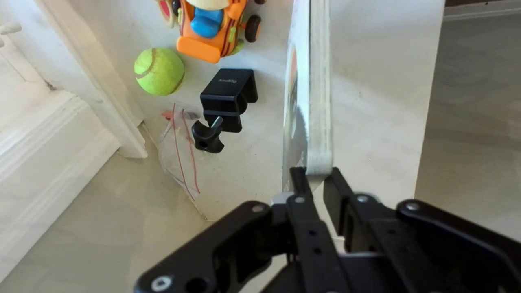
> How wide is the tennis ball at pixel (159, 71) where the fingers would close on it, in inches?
2.6 inches
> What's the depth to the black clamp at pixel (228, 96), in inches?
14.2 inches
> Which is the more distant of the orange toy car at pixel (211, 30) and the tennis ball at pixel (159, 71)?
the tennis ball
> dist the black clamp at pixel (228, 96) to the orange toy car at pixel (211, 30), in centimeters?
7.8 centimeters
